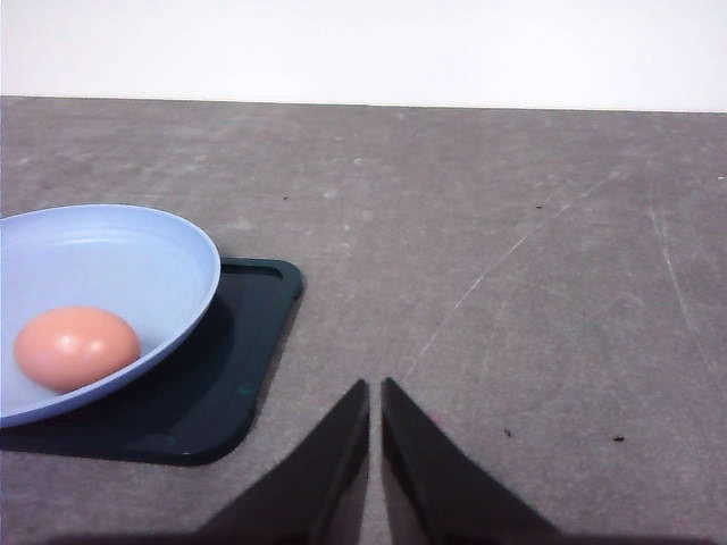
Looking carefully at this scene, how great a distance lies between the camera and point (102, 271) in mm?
350

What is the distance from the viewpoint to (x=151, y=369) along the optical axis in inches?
11.18

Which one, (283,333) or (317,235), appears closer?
(283,333)

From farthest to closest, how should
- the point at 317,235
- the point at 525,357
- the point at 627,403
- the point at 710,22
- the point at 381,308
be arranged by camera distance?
the point at 710,22 > the point at 317,235 > the point at 381,308 > the point at 525,357 > the point at 627,403

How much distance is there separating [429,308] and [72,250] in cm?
25.2

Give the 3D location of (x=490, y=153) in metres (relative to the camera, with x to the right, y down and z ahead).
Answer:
(0.125, -0.126, 0.551)

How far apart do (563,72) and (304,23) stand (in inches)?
12.98

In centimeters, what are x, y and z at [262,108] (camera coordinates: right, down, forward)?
(-14.5, -21.4, 67.7)

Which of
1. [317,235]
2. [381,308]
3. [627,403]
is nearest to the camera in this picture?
[627,403]

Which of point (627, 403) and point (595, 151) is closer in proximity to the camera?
point (627, 403)

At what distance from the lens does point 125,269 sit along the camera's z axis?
352 mm

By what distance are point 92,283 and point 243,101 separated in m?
0.429

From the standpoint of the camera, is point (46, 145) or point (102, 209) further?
point (46, 145)

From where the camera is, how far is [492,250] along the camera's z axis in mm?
392

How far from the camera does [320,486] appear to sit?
76mm

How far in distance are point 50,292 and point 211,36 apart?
449mm

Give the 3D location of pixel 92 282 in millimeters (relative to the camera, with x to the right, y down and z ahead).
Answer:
(-186, 7, 343)

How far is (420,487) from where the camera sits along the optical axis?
76 mm

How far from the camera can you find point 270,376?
28.5cm

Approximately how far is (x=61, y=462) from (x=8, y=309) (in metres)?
0.131

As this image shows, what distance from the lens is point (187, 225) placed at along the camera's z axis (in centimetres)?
35.5

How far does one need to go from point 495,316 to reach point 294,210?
8.03 inches

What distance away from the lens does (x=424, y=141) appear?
580mm
